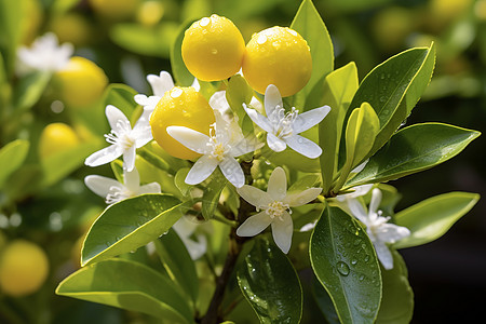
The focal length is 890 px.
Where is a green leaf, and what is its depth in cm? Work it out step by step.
Pixel: (414, 151)
Edges: (346, 185), (478, 132)
Apparent span = sqrt((478 - 346)^2 + (185 - 132)^2) = 142 px
Real span: about 5.7 cm
Distance = focal length * real span / apparent span = 890 * 5.7 / 142 = 35.7 cm
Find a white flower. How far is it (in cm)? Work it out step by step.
Pixel: (215, 150)
Edges: (169, 134), (252, 151)
Apparent span = sqrt((252 - 169)^2 + (151 - 134)^2) = 85 px
Real span: about 3.3 cm
Distance = focal length * real span / apparent span = 890 * 3.3 / 85 = 34.6 cm
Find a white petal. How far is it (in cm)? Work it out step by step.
Pixel: (283, 232)
Edges: (283, 252), (284, 212)
Apparent span = sqrt((284 - 283)^2 + (252 - 212)^2) = 40 px
Real span: about 1.6 cm
Distance = focal length * real span / apparent span = 890 * 1.6 / 40 = 35.6 cm
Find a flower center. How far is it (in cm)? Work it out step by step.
Pixel: (283, 121)
Edges: (281, 137), (284, 109)
Apparent span = sqrt((284 - 281)^2 + (137 - 109)^2) = 28 px
Real span: about 1.1 cm
Distance = focal length * real span / apparent span = 890 * 1.1 / 28 = 35.0 cm
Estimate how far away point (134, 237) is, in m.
0.335
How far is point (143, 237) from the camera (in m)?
0.340
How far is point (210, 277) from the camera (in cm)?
43.5
